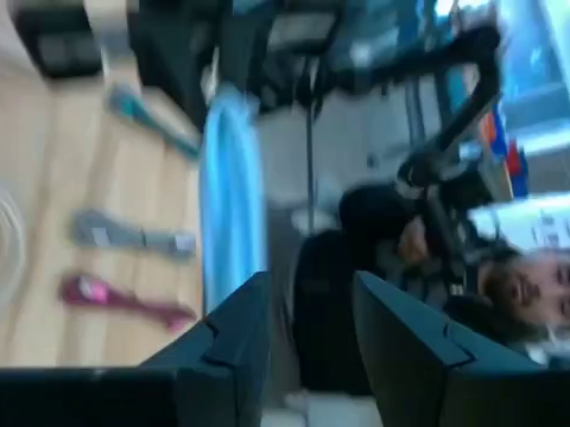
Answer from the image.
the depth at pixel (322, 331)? 88.8 centimeters.
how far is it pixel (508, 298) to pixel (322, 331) 41.4 centimeters.
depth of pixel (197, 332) 7.0 centimeters.
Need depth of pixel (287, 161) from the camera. 244.7 centimeters.
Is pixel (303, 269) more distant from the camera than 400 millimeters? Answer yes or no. Yes.
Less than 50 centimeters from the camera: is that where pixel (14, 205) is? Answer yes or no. Yes.
